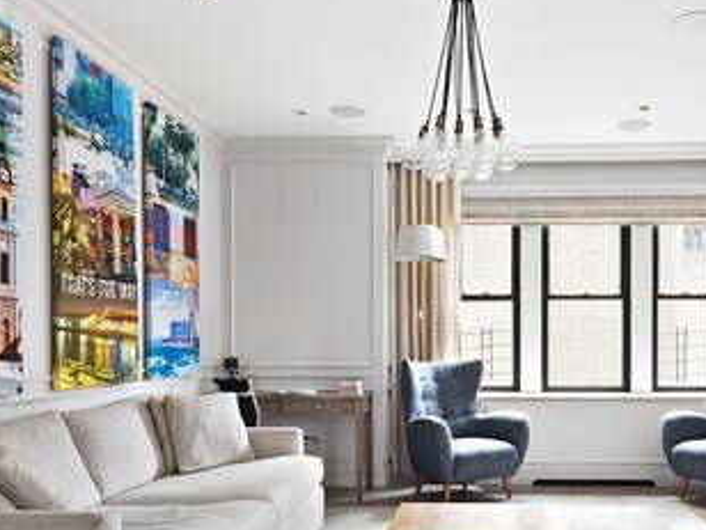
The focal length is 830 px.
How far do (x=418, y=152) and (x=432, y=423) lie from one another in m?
2.43

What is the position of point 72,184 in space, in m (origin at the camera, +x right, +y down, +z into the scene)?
(-1.35, -0.39, 4.24)

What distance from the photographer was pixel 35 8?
395 centimetres

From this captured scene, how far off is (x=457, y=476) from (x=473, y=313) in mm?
1708

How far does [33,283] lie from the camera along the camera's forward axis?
391cm

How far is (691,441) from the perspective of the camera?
554cm

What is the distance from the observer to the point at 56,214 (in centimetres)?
411

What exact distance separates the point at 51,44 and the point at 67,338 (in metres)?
1.39

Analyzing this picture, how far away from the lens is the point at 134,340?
16.0 feet

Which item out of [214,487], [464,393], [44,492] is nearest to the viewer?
[44,492]

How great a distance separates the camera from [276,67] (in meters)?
4.82

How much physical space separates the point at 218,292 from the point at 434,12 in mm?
3215

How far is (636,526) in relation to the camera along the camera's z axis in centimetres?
473

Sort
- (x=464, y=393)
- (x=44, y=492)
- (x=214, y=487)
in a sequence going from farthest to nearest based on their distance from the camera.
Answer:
(x=464, y=393), (x=214, y=487), (x=44, y=492)

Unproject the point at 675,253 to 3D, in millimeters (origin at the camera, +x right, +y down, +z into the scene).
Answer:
(2634, -93, 6510)

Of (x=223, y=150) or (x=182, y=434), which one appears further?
(x=223, y=150)

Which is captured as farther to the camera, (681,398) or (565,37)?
(681,398)

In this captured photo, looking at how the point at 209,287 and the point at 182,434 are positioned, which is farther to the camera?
the point at 209,287

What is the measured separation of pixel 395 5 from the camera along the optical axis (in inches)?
151

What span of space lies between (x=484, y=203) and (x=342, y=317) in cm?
147

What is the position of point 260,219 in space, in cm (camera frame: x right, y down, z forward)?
(-69, -35, 650)

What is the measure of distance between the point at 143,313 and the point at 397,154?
2.49 m

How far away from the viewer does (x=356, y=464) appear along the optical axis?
19.1 feet
